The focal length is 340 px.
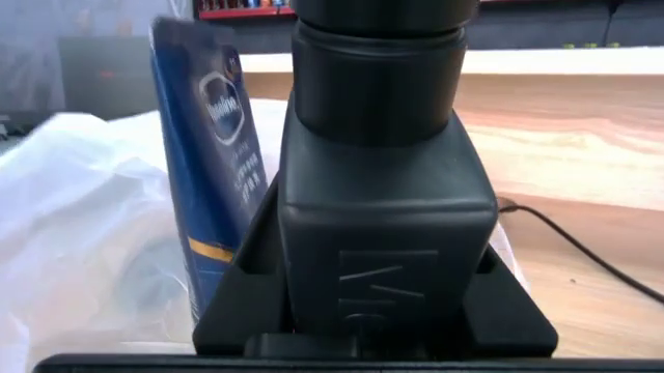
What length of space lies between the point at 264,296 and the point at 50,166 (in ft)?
0.553

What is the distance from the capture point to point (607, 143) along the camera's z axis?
389mm

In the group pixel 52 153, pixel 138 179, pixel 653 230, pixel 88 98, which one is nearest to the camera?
pixel 52 153

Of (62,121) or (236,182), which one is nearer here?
(236,182)

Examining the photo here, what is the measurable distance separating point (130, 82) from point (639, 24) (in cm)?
193.0

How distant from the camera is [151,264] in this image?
25.2 cm

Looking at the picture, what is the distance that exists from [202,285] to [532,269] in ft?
0.934

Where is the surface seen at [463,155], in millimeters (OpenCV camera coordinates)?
(25, -6, 63)

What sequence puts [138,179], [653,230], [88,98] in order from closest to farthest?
[138,179] → [653,230] → [88,98]

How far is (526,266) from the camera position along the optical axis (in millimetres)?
307

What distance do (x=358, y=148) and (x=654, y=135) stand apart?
0.470 metres

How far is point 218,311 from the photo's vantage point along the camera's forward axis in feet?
0.230

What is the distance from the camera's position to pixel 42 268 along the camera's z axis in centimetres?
19.1

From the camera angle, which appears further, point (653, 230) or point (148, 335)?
point (653, 230)

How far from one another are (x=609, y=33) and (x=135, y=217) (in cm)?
196.2

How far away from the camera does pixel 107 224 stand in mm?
222

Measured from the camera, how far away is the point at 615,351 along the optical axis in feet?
0.735

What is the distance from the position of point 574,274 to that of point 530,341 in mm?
294

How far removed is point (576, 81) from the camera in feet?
1.229

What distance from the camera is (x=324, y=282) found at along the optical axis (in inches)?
2.48

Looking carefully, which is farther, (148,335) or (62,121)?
(148,335)

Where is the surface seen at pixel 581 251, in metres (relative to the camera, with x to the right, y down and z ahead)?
(0.244, 0.062, 0.327)

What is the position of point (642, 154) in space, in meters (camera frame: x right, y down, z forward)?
(0.354, -0.038, 0.381)
